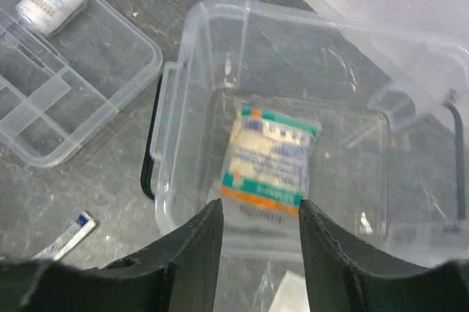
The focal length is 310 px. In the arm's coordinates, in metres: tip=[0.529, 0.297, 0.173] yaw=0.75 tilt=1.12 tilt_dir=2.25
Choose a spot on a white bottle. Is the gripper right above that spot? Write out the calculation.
White bottle: at (47, 14)
Going straight down, the gripper lands at: (238, 224)
Offset right in the picture ≈ -0.187 m
Offset up in the picture ≈ 0.193 m
Picture right, in the arm's axes = (cos(yaw), sin(yaw)) = (cos(0.75), sin(0.75)) = (0.732, 0.682)
Picture up, in the arm's axes = (-sin(yaw), cos(yaw)) = (-0.682, 0.732)
Move = offset right × picture right + offset up × picture up = -0.187 × (0.732, 0.682) + 0.193 × (-0.682, 0.732) = (-0.269, 0.014) m
Goal = tip + move = (0.529, 0.297) + (-0.269, 0.014) = (0.260, 0.311) m
Length of the move = √((-0.269)² + 0.014²) = 0.269 m
Lined up (within 0.02 m)? 0.269 ≥ 0.02, so no
